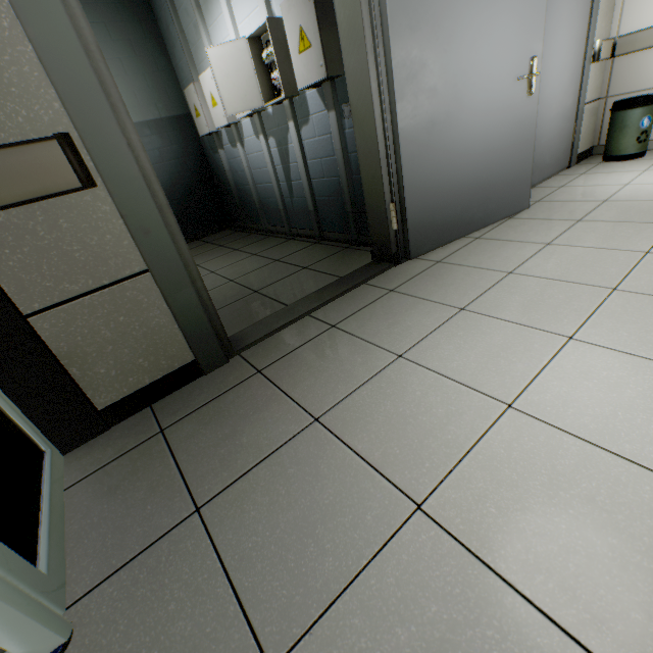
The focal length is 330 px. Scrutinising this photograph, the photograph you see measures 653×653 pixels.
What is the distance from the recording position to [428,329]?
166 centimetres

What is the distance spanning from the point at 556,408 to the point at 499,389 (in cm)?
18

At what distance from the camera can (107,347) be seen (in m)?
1.46

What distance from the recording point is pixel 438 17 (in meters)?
1.85

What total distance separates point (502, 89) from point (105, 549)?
10.6ft

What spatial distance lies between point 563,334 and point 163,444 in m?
1.76

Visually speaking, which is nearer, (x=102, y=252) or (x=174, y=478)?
(x=174, y=478)

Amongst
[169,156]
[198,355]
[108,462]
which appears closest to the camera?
[108,462]

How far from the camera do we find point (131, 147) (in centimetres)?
130

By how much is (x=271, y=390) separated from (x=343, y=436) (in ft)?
1.51

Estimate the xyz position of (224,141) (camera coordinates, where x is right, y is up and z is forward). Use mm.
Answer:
(-1298, 2368, 4176)

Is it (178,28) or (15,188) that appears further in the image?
(178,28)

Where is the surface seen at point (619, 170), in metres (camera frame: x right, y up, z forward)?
(2.94, 1.56, 3.27)

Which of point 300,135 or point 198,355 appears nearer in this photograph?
point 198,355

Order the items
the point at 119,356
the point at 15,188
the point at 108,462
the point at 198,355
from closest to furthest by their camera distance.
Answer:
the point at 15,188 < the point at 108,462 < the point at 119,356 < the point at 198,355

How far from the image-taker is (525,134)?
248 centimetres

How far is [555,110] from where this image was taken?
323 centimetres

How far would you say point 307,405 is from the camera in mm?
1377

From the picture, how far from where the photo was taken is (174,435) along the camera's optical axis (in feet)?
4.60

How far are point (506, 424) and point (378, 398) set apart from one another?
1.50ft

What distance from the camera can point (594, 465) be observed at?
3.00 ft

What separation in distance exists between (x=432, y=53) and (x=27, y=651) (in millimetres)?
2944

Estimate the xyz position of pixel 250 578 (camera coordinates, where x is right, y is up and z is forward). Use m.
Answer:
(-0.20, -0.67, 0.86)
